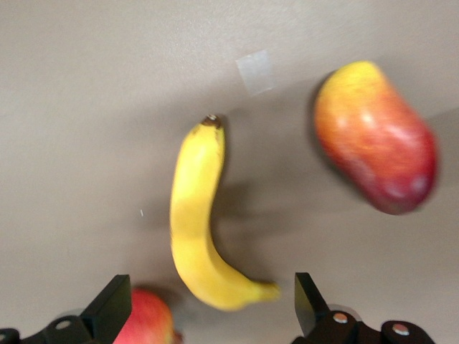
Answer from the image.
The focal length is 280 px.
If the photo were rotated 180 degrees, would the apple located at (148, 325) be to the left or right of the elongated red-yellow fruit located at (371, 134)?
right
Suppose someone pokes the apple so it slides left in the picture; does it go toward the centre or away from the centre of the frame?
away from the centre
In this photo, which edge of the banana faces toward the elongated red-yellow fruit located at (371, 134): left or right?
right
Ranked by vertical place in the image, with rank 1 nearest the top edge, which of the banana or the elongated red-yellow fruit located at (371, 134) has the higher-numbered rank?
the banana
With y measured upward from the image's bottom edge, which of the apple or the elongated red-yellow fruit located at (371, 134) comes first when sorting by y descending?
the elongated red-yellow fruit
